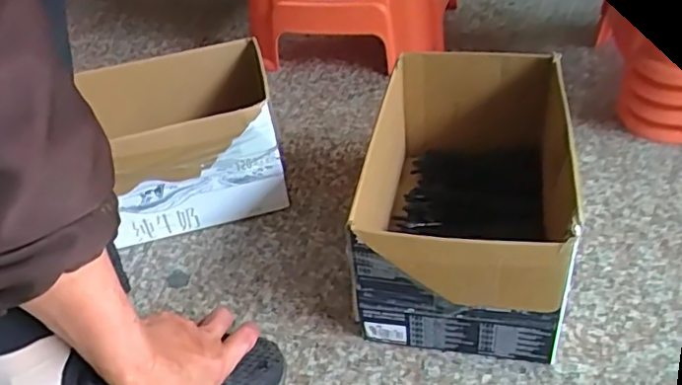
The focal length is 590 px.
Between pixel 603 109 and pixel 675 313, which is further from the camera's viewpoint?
pixel 603 109

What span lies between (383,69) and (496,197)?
38.4 centimetres

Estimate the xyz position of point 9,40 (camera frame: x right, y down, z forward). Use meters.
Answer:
(-0.146, -0.067, 0.258)

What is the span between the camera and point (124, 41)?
44.95 inches

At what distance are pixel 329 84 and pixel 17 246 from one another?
0.633 m

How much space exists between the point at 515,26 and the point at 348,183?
0.439 meters

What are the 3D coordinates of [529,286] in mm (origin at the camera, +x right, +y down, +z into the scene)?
(138, 69, 427)

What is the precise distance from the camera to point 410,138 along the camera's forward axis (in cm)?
68.6

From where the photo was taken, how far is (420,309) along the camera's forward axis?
0.477 m

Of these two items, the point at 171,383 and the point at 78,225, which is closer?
the point at 78,225

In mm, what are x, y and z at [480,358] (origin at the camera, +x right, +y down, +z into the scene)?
(118, 141, 496)

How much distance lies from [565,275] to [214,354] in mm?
265

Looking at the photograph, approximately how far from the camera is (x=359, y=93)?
850mm

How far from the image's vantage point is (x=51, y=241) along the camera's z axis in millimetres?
301

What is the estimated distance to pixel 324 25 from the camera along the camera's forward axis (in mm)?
858

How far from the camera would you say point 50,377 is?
39.4cm

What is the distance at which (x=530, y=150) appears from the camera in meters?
0.613

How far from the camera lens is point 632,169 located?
648mm

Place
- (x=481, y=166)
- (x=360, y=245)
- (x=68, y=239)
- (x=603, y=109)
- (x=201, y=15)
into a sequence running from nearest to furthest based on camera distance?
(x=68, y=239)
(x=360, y=245)
(x=481, y=166)
(x=603, y=109)
(x=201, y=15)

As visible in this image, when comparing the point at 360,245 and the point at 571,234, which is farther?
the point at 360,245

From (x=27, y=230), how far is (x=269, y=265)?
0.335 meters

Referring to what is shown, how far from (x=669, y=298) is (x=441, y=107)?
292mm

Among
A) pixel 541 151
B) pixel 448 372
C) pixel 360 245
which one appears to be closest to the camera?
pixel 360 245
